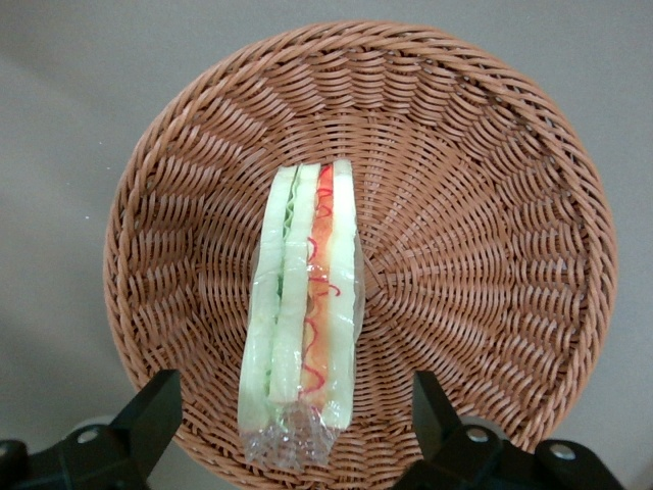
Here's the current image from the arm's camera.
- How far does the camera sit from the sandwich at 307,296?
- 185 mm
- does pixel 603,387 sit further than 100 mm away from the lens
Yes or no?
- yes
- How far into the scene is the basket at 490,256, counting from the camera?
- 260 mm
- What distance is there between the basket at 490,256 and pixel 110,47?
- 285 mm
